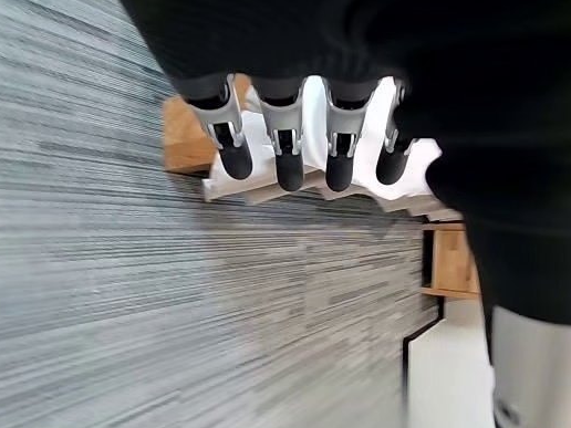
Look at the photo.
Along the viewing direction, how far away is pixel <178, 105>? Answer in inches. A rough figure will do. About 26 inches.
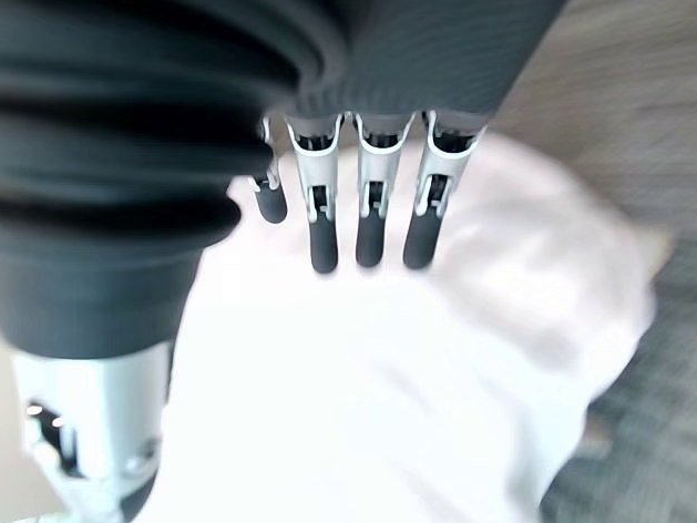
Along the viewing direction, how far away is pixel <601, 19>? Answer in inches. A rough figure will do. About 26 inches.
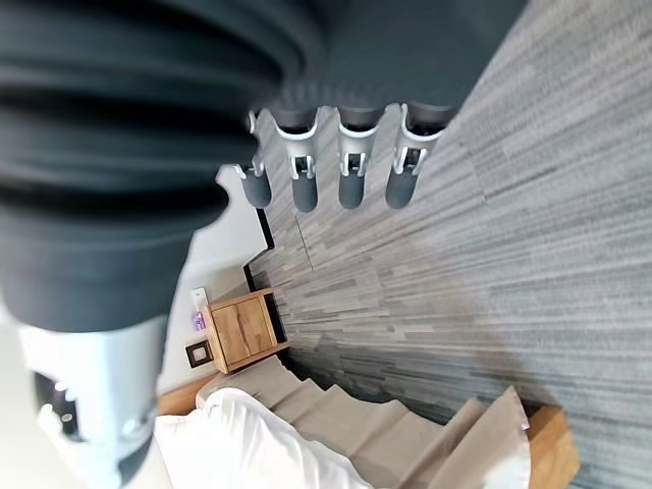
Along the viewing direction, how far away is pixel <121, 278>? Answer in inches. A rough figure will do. About 2 inches.
